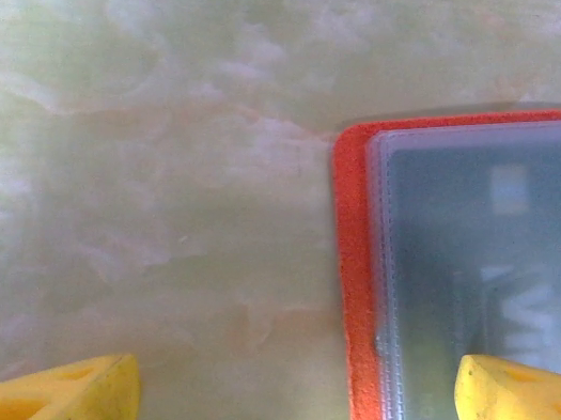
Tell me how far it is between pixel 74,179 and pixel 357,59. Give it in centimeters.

7.3 cm.

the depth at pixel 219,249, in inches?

3.9 in.

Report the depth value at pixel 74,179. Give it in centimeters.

9.7 cm.

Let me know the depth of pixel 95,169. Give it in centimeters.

9.8 cm.

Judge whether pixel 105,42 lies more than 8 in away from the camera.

No.

